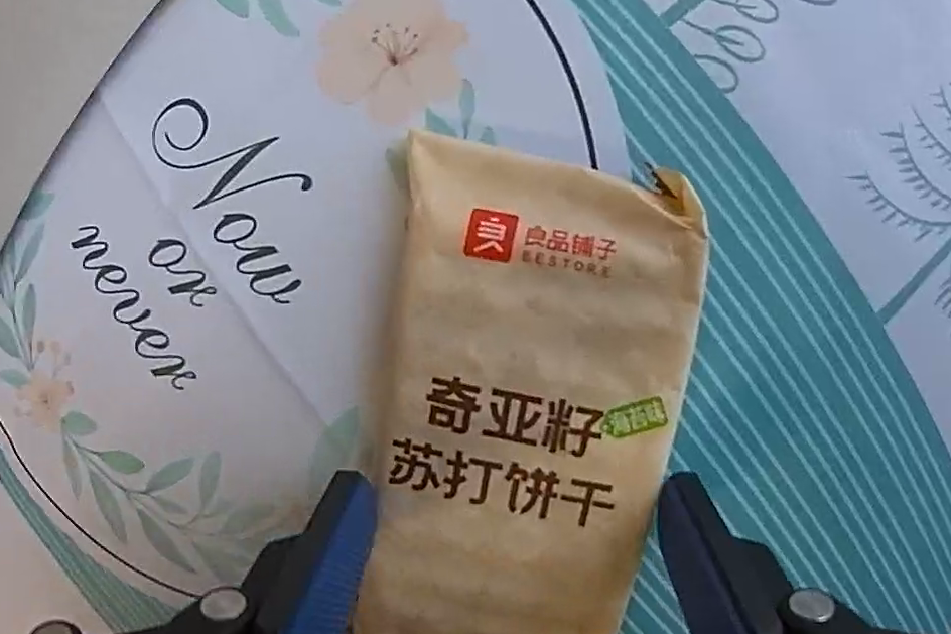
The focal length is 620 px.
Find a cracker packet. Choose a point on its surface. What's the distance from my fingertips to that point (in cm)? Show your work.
Where the fingertips would meet: pixel (519, 493), depth ≈ 12.9 cm
Cracker packet: pixel (549, 299), depth ≈ 11.5 cm
Ahead = object depth - fingertip depth = 11.5 - 12.9 = -1.4 cm
Right of the fingertips ≈ 0.5 cm
Down from the fingertips ≈ -4.1 cm
Total distance = √(ahead² + right² + down²) = √((-1.4)² + 0.5² + (-4.1)²) = 4.4 cm
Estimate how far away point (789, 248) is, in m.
0.121
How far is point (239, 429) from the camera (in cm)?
13.5
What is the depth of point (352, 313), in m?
0.129
